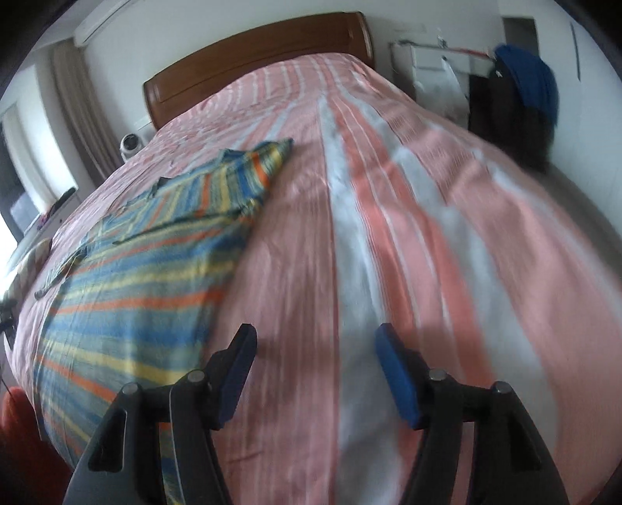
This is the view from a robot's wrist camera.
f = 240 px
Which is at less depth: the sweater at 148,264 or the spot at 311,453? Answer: The spot at 311,453.
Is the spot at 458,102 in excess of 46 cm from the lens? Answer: Yes.
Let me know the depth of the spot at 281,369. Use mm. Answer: 113 mm.
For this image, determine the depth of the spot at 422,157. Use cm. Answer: 23.2 cm.
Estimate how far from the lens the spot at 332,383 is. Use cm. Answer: 10.3 cm.
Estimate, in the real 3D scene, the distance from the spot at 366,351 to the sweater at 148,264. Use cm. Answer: 20.9 cm.
